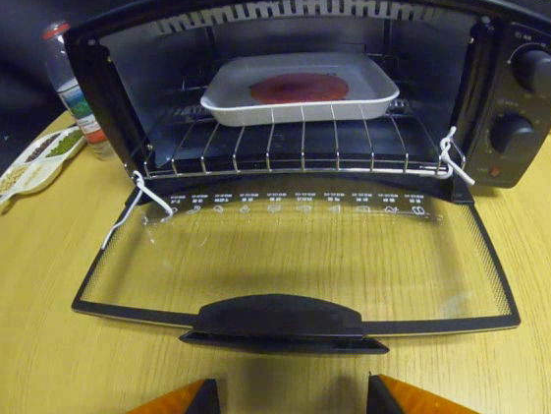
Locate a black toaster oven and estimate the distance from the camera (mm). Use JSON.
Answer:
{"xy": [524, 98], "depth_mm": 161}

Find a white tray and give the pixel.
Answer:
(376, 89)

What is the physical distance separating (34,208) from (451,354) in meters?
0.472

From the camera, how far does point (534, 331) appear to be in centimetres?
15.5

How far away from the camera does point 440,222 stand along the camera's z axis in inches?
9.48

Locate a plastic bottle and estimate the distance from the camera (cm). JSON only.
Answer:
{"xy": [67, 84], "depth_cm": 26.0}

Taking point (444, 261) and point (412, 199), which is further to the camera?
point (412, 199)

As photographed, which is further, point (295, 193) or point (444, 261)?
point (295, 193)

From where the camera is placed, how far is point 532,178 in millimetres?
273

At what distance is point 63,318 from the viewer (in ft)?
0.698

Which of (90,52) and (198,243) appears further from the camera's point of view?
(198,243)

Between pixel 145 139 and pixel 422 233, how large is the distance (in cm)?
23.8

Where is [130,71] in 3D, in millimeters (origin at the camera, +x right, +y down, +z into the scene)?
(-109, -122, 207)

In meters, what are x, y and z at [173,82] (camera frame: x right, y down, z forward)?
(-0.100, -0.145, 0.287)

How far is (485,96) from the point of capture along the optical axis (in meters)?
0.172

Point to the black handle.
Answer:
(278, 319)

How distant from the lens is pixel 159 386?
166mm

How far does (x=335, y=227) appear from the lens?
0.249m

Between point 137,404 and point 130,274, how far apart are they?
116 millimetres

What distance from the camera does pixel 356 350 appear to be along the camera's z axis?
0.543 ft

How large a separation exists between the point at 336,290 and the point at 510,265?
14.4 centimetres
